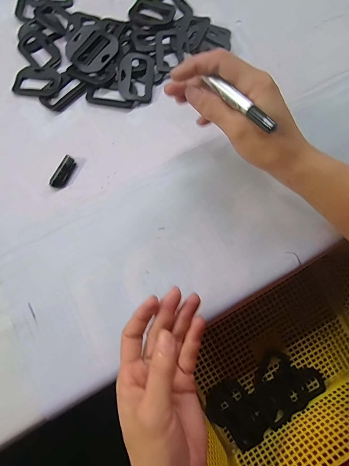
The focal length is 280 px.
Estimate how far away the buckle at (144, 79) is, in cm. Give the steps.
Opposite edges: (135, 52), (135, 101)
Physical size ≈ 6.0 cm
Size in pixels = 101 − 52 = 49 px
Distance from the camera = focal length × physical size ÷ size in pixels = 280 × 6.0 ÷ 49 = 34.3 cm
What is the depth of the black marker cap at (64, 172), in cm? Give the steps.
Opposite edges: (73, 158), (53, 188)
Physical size ≈ 4.1 cm
Size in pixels = √((73 − 53)² + (188 − 158)²) = 36 px
Distance from the camera = focal length × physical size ÷ size in pixels = 280 × 4.1 ÷ 36 = 31.9 cm
